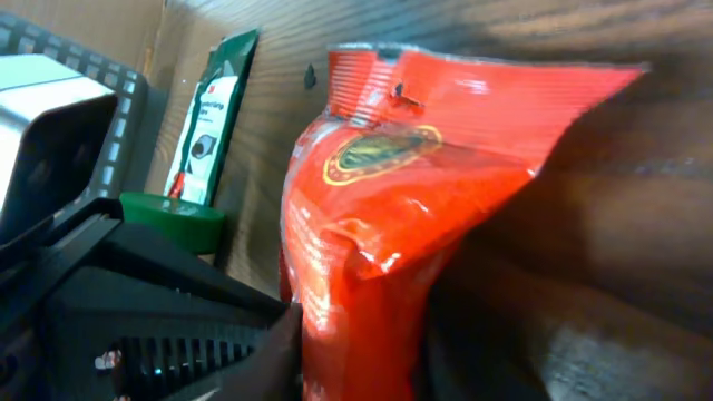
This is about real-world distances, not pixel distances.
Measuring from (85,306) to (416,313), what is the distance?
0.314 ft

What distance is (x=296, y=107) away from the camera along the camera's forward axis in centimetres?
20.3

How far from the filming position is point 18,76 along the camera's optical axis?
93mm

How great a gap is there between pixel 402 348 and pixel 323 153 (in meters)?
0.05

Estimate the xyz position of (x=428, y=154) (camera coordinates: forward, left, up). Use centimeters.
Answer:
(8.7, -1.8, 1.1)

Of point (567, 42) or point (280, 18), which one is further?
point (280, 18)

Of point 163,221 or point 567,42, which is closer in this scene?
point 567,42

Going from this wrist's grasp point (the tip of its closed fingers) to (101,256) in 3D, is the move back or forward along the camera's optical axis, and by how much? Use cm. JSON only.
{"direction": "forward", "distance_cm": 3.4}

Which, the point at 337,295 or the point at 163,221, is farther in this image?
the point at 163,221

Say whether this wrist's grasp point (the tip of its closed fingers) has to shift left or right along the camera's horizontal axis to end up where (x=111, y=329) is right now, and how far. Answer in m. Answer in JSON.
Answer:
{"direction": "left", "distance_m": 0.071}

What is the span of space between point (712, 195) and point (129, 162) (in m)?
0.62

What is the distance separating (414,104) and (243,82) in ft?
0.71

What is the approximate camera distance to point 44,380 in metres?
0.10

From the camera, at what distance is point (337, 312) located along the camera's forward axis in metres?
0.07

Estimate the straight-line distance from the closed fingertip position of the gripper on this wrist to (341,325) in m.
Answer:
0.02

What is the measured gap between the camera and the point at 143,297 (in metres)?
0.12

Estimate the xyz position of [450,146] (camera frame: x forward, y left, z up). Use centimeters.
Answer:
(8.8, -2.4, 1.3)

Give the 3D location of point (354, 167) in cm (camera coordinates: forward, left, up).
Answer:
(9.1, 0.0, 0.8)

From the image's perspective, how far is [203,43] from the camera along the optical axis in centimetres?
42.8

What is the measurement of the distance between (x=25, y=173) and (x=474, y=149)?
11.3 cm

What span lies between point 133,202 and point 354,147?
0.606 ft

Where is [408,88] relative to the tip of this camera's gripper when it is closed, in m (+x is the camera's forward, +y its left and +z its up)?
(0.004, -0.015, 0.065)

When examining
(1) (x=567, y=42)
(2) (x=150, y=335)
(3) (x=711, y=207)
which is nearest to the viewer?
(3) (x=711, y=207)

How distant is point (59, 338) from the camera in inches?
3.97

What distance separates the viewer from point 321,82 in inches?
7.33

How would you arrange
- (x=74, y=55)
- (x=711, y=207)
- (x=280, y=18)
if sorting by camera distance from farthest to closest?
(x=74, y=55) > (x=280, y=18) > (x=711, y=207)

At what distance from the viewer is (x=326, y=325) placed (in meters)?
0.08
